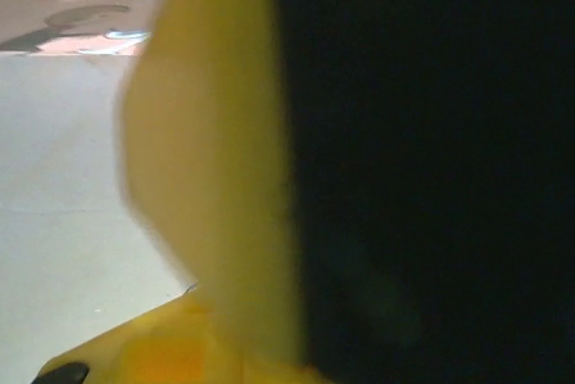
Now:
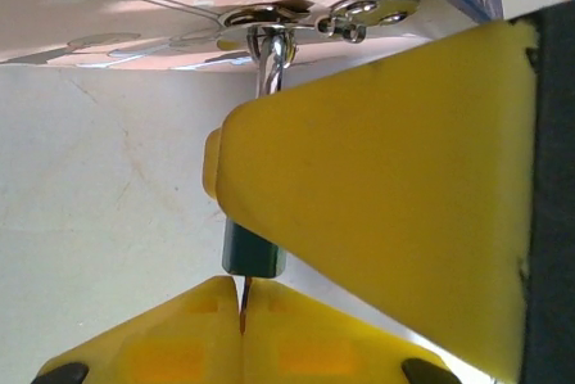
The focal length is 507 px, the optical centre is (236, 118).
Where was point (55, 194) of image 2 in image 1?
[62, 173]
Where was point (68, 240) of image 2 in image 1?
[80, 221]
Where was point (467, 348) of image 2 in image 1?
moved
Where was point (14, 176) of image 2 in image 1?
[15, 154]
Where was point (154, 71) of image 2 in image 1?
hidden
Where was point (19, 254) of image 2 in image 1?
[25, 236]
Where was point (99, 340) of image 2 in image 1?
on the gripper
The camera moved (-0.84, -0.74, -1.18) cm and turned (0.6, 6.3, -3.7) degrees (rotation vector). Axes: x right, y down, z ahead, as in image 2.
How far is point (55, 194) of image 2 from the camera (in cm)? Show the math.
Same point in image 1: (62, 173)
Lens distortion: small
Without the rotation = (62, 173) rotated by (-0.6, -6.3, 3.7) degrees = (-7, 167)
Parallax in x = -7 - 55 = -62 px
Pixels from centre = -7 - 236 = -243 px
Depth = (focal length × move right - pixels from centre × move ahead) / parallax = (507 × (-0.84) - (-243) × (-1.18)) / (-62) = (-425.88 - 286.74) / (-62) = -712.62 / (-62) = 11.5 cm
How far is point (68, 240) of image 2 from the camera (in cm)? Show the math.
Same point in image 1: (80, 221)
Lens distortion: small
Without the rotation = (80, 221) rotated by (-0.6, -6.3, 3.7) degrees = (9, 218)
Parallax in x = 9 - 68 = -59 px
Pixels from centre = 9 - 236 = -227 px
Depth = (focal length × move right - pixels from centre × move ahead) / parallax = (507 × (-0.84) - (-227) × (-1.18)) / (-59) = (-425.88 - 267.86) / (-59) = -693.74 / (-59) = 11.8 cm
